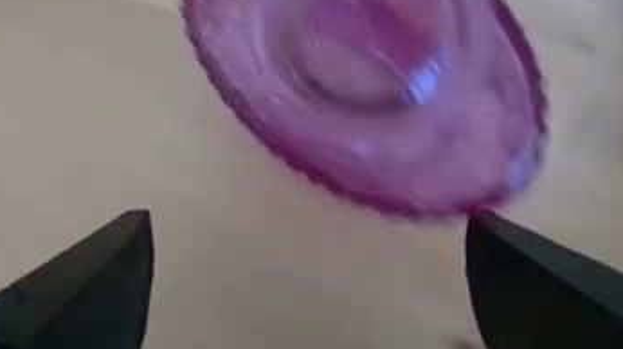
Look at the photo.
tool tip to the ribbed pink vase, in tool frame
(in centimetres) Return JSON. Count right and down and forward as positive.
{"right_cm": 0.4, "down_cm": -3.9, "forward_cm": -1.0}
